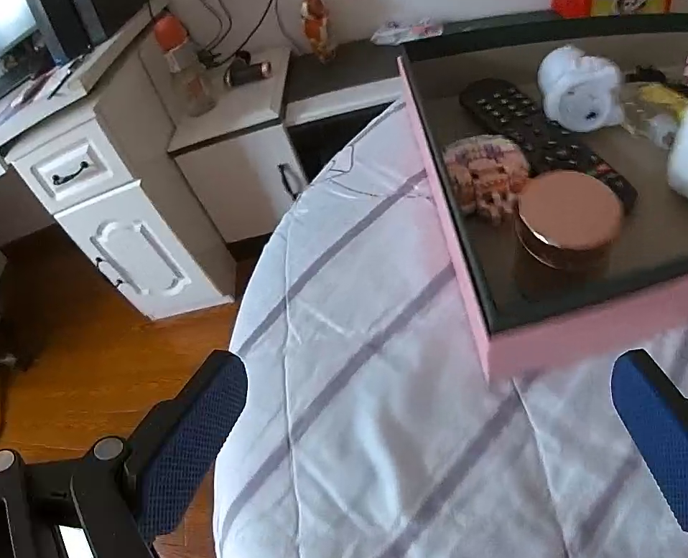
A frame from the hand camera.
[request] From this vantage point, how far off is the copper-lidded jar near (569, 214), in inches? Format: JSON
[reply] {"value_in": 6.4}
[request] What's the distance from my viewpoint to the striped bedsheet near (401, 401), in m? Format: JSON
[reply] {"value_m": 0.192}
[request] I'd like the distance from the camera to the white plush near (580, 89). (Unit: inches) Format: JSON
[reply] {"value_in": 8.8}
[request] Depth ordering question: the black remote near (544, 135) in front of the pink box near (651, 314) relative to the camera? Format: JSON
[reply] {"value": false}
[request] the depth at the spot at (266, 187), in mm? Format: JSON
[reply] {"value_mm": 1085}
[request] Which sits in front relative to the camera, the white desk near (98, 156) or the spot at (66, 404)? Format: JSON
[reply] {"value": "white desk near (98, 156)"}
